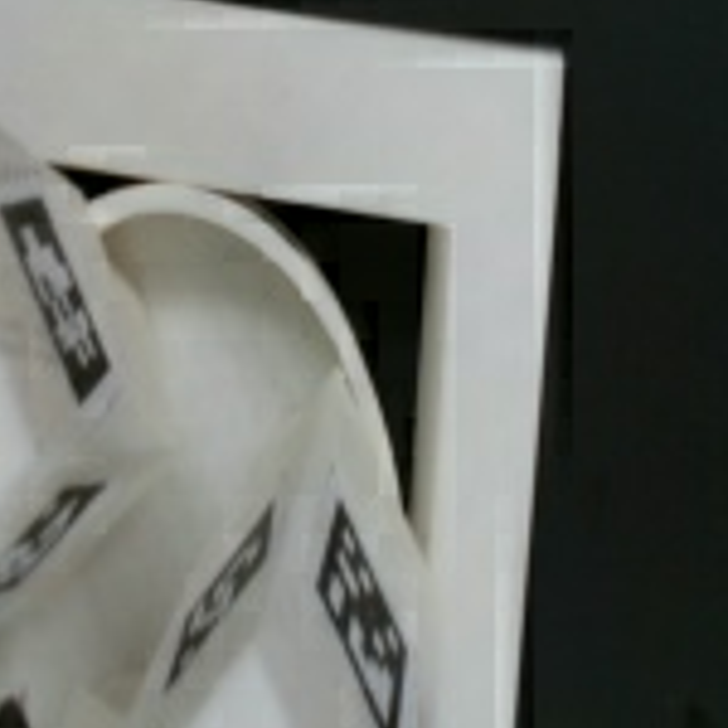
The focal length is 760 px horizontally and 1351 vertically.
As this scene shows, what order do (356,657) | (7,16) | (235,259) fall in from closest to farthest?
(356,657) < (7,16) < (235,259)

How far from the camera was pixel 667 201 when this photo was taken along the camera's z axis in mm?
187

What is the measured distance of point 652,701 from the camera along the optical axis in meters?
0.20

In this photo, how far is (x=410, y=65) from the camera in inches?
5.96

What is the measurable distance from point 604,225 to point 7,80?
0.436 ft

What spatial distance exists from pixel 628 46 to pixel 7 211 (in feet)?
0.45

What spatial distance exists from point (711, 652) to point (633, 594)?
2.2 cm

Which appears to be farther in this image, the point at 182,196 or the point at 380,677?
the point at 182,196

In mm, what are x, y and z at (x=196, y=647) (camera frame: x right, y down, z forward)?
(-26, 25, 117)

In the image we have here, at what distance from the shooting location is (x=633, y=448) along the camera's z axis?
0.19m

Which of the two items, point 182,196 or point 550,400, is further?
point 550,400

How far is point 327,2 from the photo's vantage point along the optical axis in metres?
0.18

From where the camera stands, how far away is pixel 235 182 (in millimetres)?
151

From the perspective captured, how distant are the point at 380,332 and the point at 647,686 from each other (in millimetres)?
84

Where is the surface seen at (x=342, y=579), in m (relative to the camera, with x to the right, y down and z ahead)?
(-0.004, 0.019, 0.122)

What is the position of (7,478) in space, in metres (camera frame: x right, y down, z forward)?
(-0.044, 0.008, 0.093)

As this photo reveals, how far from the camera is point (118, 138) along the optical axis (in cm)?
14.8

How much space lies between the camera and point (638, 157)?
0.18 m

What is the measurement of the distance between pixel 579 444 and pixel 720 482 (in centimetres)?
3.5

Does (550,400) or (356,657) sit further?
(550,400)

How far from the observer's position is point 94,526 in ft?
0.49

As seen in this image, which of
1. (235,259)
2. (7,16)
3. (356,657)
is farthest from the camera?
(235,259)

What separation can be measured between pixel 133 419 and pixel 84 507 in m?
0.01
